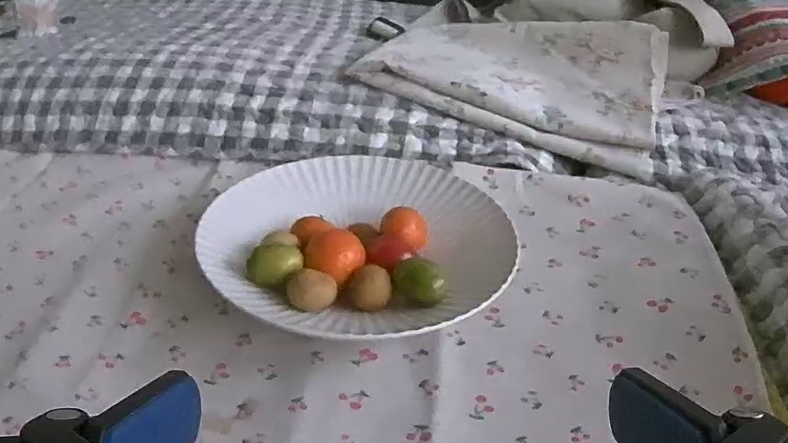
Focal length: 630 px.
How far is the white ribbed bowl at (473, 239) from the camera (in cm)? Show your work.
True size ≈ 21.3 cm
Opposite edges: (195, 248), (518, 248)
Apparent size = 518 - 195 = 323 px
Distance from the camera = focal length × true size / apparent size = 630 × 21.3 / 323 = 41.5 cm
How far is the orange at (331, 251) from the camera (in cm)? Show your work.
True size ≈ 3.6 cm
Opposite edges: (310, 239), (360, 267)
Apparent size = √((360 - 310)² + (267 - 239)²) = 57 px
Distance from the camera = focal length × true size / apparent size = 630 × 3.6 / 57 = 39.8 cm
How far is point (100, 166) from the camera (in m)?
0.561
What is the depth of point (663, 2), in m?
0.710
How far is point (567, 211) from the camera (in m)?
0.510
